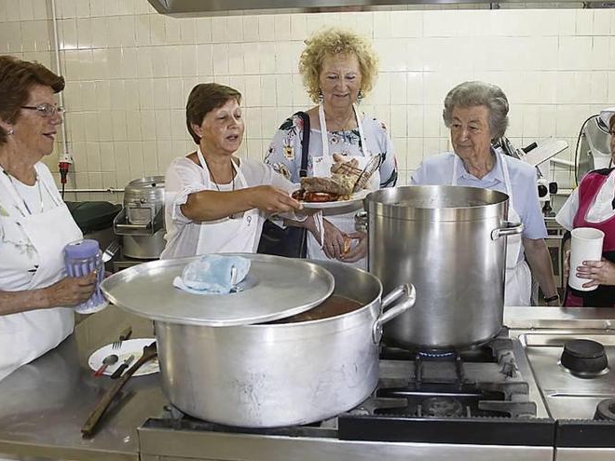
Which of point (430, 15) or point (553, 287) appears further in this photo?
point (430, 15)

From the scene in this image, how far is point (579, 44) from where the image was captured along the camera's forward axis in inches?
151

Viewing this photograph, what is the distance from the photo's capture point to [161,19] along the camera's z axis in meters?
4.16

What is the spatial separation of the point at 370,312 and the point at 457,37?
3.16m

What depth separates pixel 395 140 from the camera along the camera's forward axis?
4.09m

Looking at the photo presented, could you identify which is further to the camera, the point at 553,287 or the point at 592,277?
the point at 553,287

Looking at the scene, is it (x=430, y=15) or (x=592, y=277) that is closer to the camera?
(x=592, y=277)

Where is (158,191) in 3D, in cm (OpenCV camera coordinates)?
(-85, -23, 381)

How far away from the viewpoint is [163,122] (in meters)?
4.31

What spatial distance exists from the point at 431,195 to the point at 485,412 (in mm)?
622

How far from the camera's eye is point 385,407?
1180 mm

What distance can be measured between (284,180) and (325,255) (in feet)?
1.14

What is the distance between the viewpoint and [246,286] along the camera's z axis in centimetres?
121

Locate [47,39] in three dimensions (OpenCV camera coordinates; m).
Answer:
(-1.71, -1.25, 4.35)

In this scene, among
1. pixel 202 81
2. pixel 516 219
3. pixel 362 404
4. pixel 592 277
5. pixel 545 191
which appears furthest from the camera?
pixel 202 81

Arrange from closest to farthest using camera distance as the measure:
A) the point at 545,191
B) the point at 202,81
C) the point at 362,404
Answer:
the point at 362,404 → the point at 545,191 → the point at 202,81

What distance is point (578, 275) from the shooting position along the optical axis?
1.63 meters

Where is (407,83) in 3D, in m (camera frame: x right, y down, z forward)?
(0.61, -0.90, 3.99)

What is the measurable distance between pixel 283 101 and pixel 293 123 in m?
1.58

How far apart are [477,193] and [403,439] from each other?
72cm

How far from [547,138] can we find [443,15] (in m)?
0.97

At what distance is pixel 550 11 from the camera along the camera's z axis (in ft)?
12.5

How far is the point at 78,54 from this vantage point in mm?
4326
